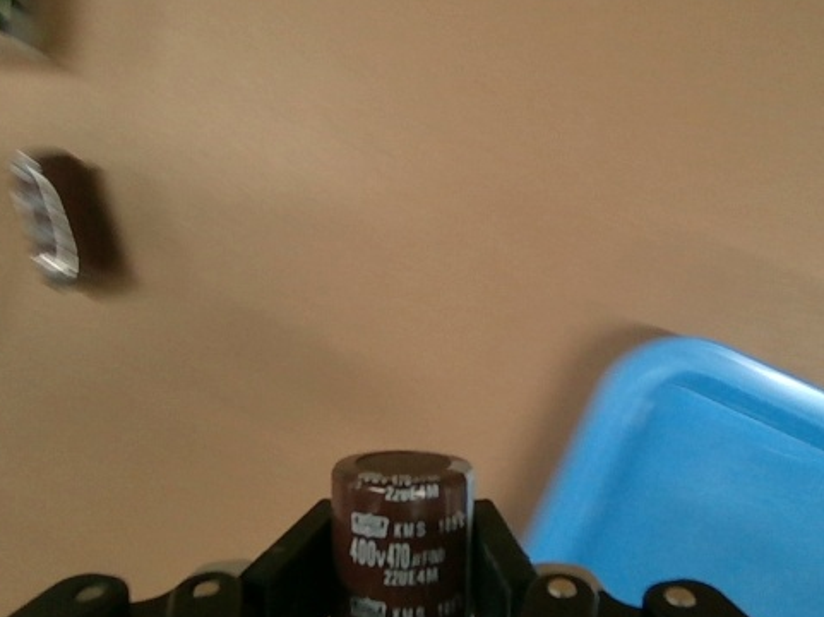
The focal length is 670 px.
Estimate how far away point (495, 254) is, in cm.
30.6
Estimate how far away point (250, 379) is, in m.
0.323
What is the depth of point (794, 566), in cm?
29.0
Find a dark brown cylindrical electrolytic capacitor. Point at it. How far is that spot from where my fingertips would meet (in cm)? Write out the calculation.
Where the fingertips would meet: pixel (404, 554), depth ≈ 16.4 cm
Dark brown cylindrical electrolytic capacitor: pixel (400, 571), depth ≈ 12.1 cm
Forward = object depth − fingertip depth = 12.1 − 16.4 = -4.3 cm
Right of the fingertips ≈ 0.2 cm
Down from the fingertips ≈ -1.3 cm
Total distance = √(forward² + right² + down²) = √((-4.3)² + 0.2² + (-1.3)²) = 4.5 cm
